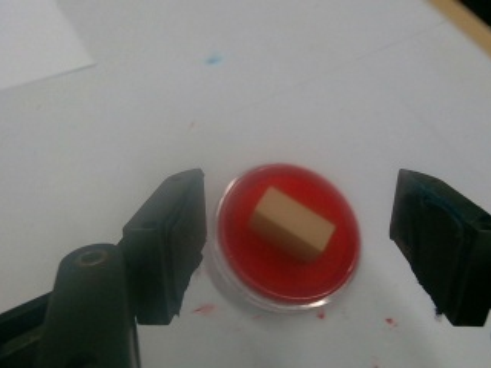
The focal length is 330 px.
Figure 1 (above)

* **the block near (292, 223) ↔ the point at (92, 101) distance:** 13.5 centimetres.
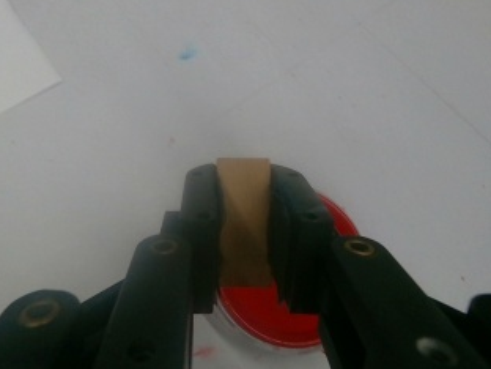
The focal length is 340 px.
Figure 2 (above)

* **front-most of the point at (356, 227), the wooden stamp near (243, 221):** The wooden stamp near (243, 221).
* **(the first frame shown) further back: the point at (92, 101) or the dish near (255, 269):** The point at (92, 101).
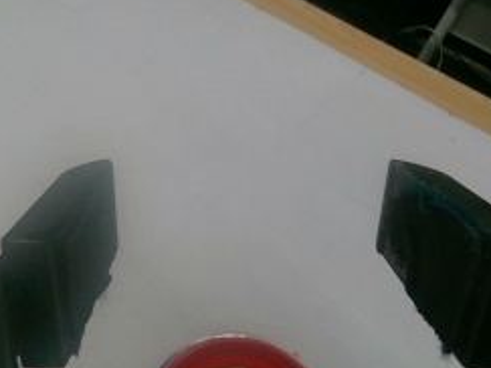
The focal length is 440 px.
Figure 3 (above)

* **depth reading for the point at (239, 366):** 18.5 centimetres.
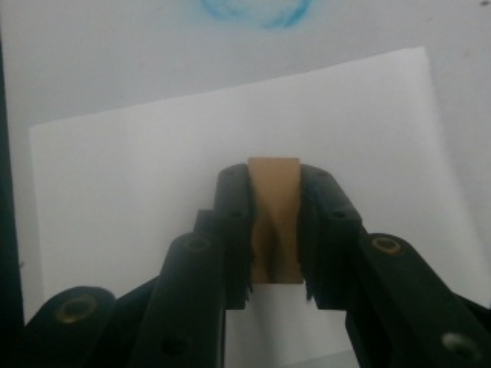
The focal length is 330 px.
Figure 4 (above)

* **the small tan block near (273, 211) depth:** 9.5 centimetres.
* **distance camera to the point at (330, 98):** 12.8 centimetres.
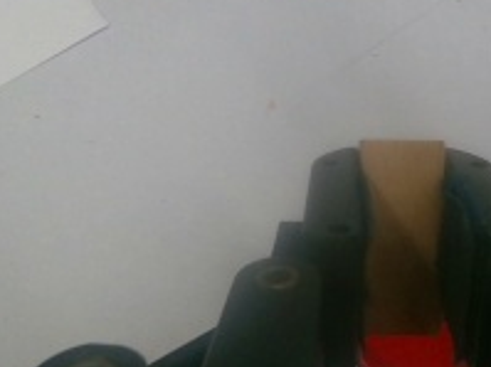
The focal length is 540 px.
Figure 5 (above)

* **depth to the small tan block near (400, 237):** 9.4 centimetres.
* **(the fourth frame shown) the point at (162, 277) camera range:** 6.3 centimetres.
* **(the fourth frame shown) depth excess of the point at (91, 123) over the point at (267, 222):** 3.0 centimetres.
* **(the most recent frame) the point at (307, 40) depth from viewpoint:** 20.8 centimetres.
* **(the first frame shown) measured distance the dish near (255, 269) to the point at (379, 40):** 23.5 centimetres.
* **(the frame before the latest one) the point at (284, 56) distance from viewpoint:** 13.3 centimetres.
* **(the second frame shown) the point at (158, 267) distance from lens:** 6.5 centimetres.
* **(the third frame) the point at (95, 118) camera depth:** 28.0 centimetres.
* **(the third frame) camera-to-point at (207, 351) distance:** 18.4 centimetres.
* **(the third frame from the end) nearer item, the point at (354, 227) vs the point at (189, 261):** The point at (189, 261).
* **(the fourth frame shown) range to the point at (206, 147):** 12.3 centimetres.
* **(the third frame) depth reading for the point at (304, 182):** 28.4 centimetres.
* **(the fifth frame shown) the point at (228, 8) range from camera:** 21.7 centimetres.
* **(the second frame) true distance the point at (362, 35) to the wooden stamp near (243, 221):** 20.3 centimetres.
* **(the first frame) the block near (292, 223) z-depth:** 14.3 centimetres.
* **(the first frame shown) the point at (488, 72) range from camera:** 29.3 centimetres.
